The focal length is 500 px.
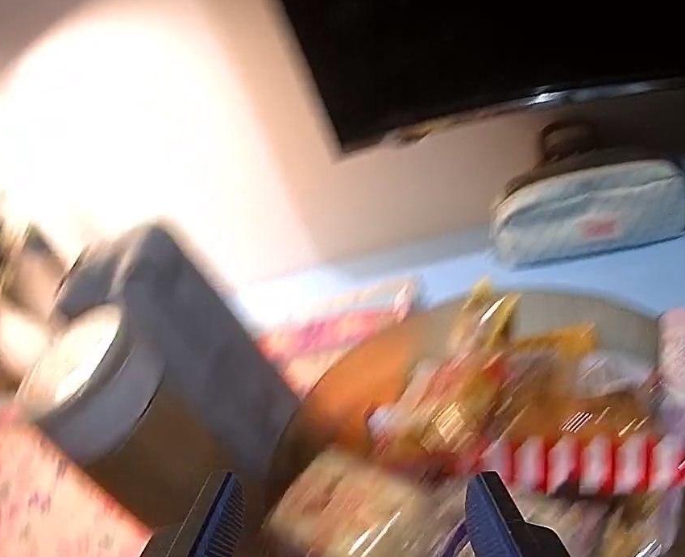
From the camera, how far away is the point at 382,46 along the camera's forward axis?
1.146 feet

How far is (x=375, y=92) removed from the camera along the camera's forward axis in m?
0.37

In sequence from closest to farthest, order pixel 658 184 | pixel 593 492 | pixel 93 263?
pixel 593 492 → pixel 93 263 → pixel 658 184

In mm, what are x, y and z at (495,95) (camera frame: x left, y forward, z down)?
(-118, 360, -148)

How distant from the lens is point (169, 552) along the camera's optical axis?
7.9cm

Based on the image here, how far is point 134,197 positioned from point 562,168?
0.48m

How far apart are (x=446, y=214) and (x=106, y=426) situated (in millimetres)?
436

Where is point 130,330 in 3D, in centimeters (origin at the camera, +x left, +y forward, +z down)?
(9.0, 19.7, 2.0)

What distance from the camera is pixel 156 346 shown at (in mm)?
231

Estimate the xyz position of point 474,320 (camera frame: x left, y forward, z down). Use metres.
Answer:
(-0.075, 0.275, 0.023)

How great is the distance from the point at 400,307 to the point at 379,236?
133 mm

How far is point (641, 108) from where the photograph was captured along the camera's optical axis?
1.373ft

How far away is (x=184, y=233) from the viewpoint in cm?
59.0

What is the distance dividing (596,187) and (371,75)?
22.0cm

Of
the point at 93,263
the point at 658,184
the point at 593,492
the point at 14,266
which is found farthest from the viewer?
the point at 14,266

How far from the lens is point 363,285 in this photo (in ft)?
1.74

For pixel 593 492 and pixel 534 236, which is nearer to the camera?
pixel 593 492

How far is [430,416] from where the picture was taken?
223mm

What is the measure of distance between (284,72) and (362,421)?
34.4cm

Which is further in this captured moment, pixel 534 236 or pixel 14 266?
pixel 14 266

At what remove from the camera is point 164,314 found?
0.785ft

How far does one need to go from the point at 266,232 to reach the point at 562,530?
0.48 meters

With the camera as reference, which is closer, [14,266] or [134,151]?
[134,151]
